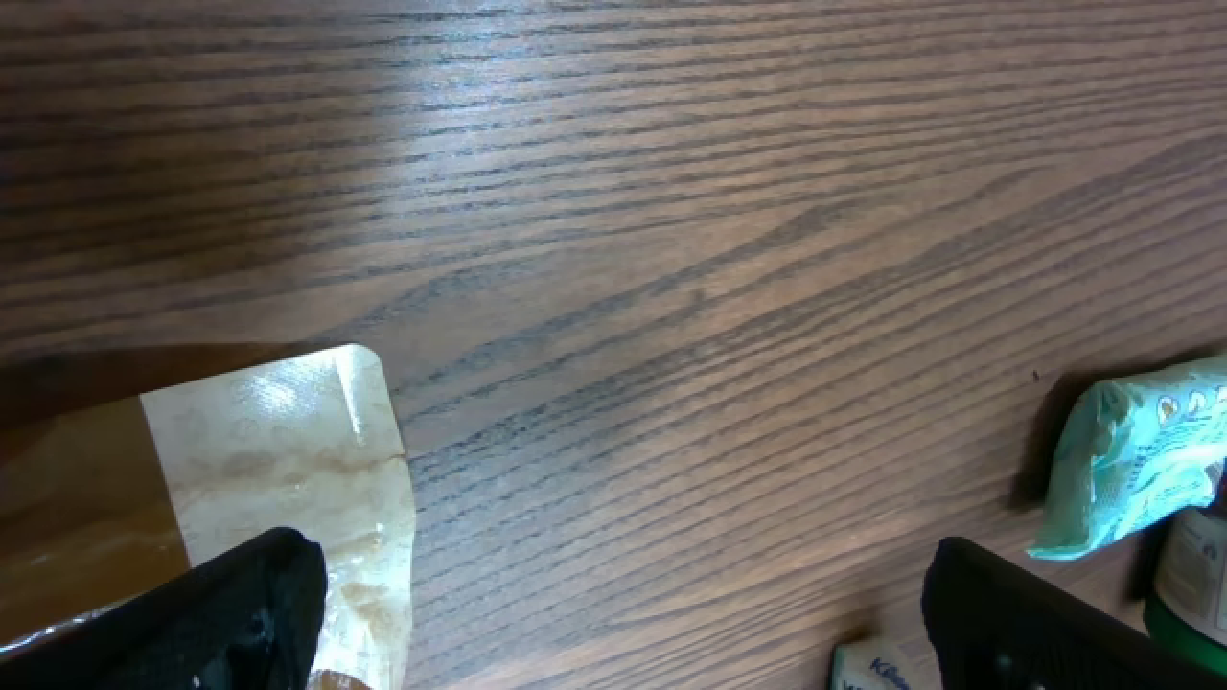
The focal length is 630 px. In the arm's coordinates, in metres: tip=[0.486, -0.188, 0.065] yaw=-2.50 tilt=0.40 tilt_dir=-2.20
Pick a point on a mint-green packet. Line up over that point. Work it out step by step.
Mint-green packet: at (1143, 437)
Where the gripper would land: (508, 394)
Gap right in the image ≈ 0.227 m
Gap up in the image ≈ -0.042 m
Image right, in the arm's axes = (cos(yaw), sin(yaw)) = (cos(-2.50), sin(-2.50)) = (-0.801, -0.598)
Image up, in the arm's axes = (-sin(yaw), cos(yaw)) = (0.598, -0.801)
Move = gap right × image right + gap up × image up = 0.227 × (-0.801, -0.598) + (-0.042) × (0.598, -0.801) = (-0.207, -0.102) m
Goal = tip + move = (0.486, -0.188) + (-0.207, -0.102) = (0.279, -0.290) m
Length of the move = √((-0.207)² + (-0.102)²) = 0.231 m
Already lined up (within 0.02 m)? 0.231 ≥ 0.02, so no
